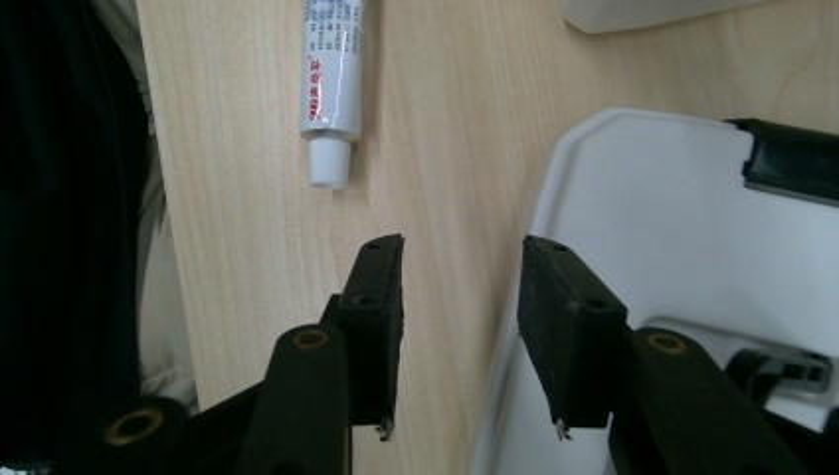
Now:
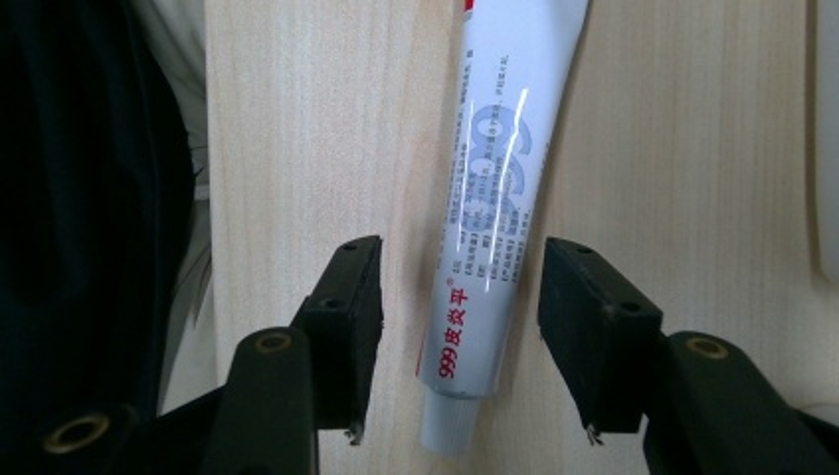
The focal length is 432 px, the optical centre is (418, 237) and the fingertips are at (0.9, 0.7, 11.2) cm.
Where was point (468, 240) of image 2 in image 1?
[317, 28]
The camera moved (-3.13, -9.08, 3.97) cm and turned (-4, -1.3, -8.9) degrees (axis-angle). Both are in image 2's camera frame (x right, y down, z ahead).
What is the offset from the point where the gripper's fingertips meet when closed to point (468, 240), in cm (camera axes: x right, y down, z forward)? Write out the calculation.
In image 1: (317, 28)
Lens distortion: small
Without the rotation = (317, 28) rotated by (4, 1.3, 8.9) degrees = (361, -23)
Disparity in y = -23 - 240 = -263 px
Pixels from centre = -23 - 237 = -260 px
Depth = (focal length * move down - pixels from centre * move ahead) / disparity = (432 * (-9.08) - (-260) * 3.97) / (-263) = (-3922.56 - (-1032.2)) / (-263) = -2890.36 / (-263) = 11.0 cm
Right of the camera = (x - centre x) * depth / focal length = (468 - 418) * 11.0 / 432 = 1.3 cm
Down from the camera = (y - centre y) * depth / focal length = (240 - 237) * 11.0 / 432 = 0.1 cm
Offset = (right, down, depth) - fingertips = (1.3, 0.1, 11.0) - (0.9, 0.7, 11.2) = (0.4, -0.6, -0.2) cm
Between the fingers? yes
